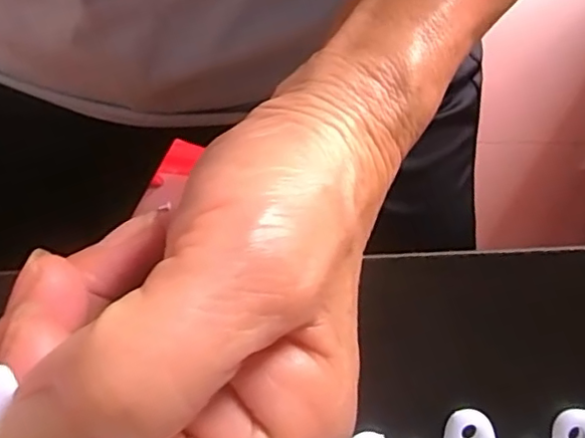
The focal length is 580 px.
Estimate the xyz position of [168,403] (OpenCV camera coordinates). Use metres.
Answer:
(-0.019, 0.029, 0.097)

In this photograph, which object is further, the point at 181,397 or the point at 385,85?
the point at 385,85

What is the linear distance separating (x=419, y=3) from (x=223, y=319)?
10.6cm

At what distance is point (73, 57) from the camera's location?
263 millimetres

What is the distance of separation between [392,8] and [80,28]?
0.14 m

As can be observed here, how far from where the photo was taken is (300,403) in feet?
0.38

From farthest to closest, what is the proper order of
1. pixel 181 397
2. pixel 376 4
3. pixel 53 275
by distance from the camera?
pixel 376 4 > pixel 53 275 > pixel 181 397

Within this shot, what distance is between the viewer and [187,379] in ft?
0.32

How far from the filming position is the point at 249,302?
0.10m

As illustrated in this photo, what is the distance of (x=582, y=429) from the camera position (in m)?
0.17

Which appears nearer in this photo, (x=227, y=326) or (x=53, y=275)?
(x=227, y=326)

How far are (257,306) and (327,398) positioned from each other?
0.03 meters

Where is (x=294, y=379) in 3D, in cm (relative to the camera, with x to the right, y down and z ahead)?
(0.1, 3.1, 11.6)

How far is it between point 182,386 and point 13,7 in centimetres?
21.0

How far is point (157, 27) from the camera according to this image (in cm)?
24.9

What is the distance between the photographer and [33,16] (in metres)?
0.25

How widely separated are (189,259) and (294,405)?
0.118ft

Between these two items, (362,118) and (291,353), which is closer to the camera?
(291,353)

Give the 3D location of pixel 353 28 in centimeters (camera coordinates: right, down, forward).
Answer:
(1.8, -5.5, 16.2)

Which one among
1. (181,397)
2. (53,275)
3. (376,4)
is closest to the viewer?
(181,397)

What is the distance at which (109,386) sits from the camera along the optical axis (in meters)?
0.09

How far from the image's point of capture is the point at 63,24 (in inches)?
9.64
